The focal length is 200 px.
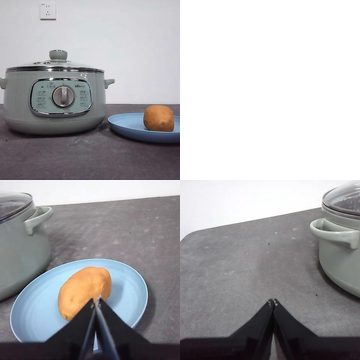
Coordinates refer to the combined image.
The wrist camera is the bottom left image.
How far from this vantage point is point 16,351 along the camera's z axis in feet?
0.182

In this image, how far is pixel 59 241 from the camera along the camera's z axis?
0.546 metres

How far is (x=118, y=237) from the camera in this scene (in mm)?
497

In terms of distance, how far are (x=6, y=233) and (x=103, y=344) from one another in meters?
0.270

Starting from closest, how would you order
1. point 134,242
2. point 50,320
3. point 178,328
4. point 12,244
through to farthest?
point 178,328, point 50,320, point 12,244, point 134,242

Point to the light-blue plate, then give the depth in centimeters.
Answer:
(128, 287), 32.4 centimeters

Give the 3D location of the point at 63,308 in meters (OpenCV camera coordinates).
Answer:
(-0.034, 0.050, 0.265)

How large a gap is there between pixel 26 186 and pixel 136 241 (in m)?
0.619

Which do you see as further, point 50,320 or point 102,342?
point 50,320

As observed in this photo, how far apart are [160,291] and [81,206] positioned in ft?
1.838

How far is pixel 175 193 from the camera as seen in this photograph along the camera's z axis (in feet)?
2.257

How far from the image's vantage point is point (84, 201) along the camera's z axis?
0.820m

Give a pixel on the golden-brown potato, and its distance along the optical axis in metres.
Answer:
(84, 292), 0.264 metres

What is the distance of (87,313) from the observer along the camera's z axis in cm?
10.6

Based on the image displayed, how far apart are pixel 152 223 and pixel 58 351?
0.527 m

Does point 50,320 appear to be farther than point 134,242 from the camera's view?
No

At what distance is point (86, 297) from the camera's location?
0.262 metres

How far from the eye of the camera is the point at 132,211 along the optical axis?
2.073ft

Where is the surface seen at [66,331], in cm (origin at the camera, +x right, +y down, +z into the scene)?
(-1.0, 2.6, 8.8)
